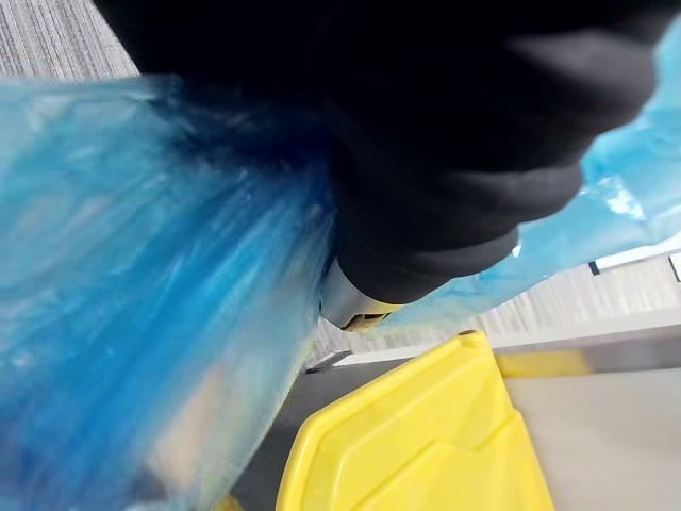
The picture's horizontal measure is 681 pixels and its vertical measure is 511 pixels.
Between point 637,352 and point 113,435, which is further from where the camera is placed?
point 637,352

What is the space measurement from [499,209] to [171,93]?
0.070m

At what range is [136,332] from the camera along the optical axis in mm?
86

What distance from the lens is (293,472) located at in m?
0.228

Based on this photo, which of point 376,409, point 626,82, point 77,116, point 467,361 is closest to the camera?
point 626,82

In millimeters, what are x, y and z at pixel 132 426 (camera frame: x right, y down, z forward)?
(-56, 42, 84)

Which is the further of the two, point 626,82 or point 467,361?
point 467,361

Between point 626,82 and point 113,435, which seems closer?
point 626,82

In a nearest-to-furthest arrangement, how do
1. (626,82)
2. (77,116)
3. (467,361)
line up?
1. (626,82)
2. (77,116)
3. (467,361)

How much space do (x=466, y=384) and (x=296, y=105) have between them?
35.3 centimetres

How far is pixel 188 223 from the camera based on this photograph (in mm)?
82

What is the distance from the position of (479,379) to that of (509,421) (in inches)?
2.39

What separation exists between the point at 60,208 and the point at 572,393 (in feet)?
1.490

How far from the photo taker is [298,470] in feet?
0.753

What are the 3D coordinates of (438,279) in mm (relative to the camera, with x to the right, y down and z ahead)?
(23, 4, 83)

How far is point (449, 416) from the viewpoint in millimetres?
316

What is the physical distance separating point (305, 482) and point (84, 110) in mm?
244

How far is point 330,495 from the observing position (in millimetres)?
226

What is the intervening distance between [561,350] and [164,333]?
16.11 inches

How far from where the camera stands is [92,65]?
0.607 meters

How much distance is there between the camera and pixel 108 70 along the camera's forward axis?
2.042 ft

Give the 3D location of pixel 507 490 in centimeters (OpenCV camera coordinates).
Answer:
(16.1, 23.0, 32.9)

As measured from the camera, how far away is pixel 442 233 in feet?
0.210
